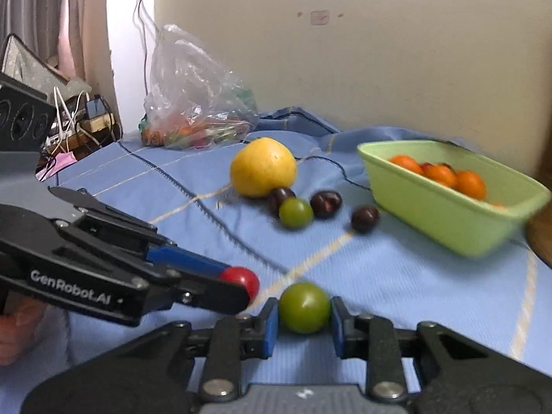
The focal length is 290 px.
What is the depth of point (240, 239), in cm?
22.1
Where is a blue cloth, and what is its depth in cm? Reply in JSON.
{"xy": [506, 301], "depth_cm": 16.5}
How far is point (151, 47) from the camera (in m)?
0.568
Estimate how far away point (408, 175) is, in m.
0.207
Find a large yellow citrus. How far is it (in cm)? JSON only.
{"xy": [263, 166], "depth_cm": 24.4}
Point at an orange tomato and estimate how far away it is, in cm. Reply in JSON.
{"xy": [472, 186], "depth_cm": 25.8}
